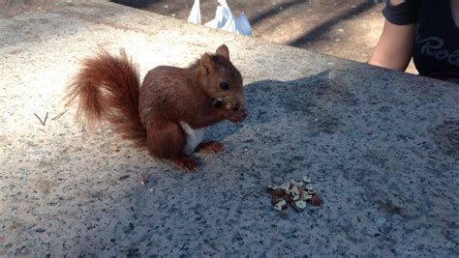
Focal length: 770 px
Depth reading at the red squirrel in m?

0.928 metres.

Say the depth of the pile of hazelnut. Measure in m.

0.925 metres.

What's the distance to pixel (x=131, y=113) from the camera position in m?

0.972 metres.

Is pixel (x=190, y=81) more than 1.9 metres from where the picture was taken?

No.

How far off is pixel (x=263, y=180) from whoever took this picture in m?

0.961 metres.

